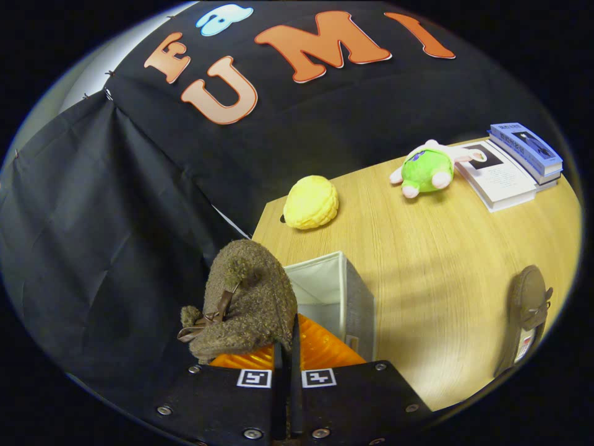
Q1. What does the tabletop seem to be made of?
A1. It looks like light-coloured wood or a wood-grain laminate.

Q2. Looking at this photo, what's the depth of pixel <349, 290>? Round it.
A2. approx. 20 cm

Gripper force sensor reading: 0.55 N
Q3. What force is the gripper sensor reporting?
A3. 0.55 N

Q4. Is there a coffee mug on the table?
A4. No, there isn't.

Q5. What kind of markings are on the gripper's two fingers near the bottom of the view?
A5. Each has a black-and-white square marker on it.

